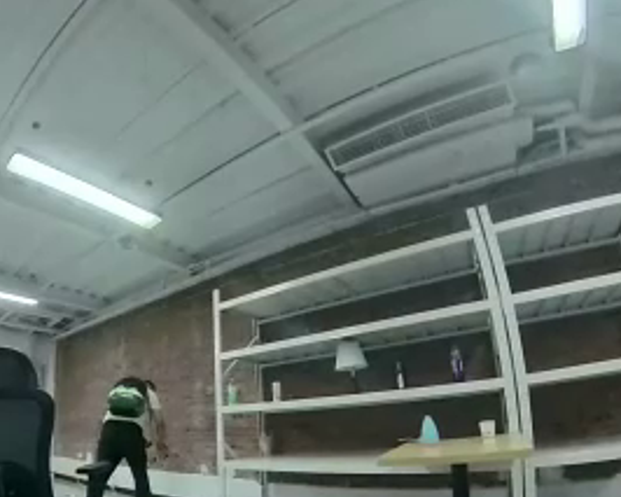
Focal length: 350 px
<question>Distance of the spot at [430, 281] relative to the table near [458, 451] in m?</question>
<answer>1.60 m</answer>
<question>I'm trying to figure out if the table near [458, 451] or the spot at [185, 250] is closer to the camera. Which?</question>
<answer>The table near [458, 451]</answer>
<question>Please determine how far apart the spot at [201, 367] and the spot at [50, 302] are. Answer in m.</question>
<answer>2.49 m</answer>
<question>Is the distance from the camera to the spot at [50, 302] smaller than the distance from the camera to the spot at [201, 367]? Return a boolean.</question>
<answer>False</answer>
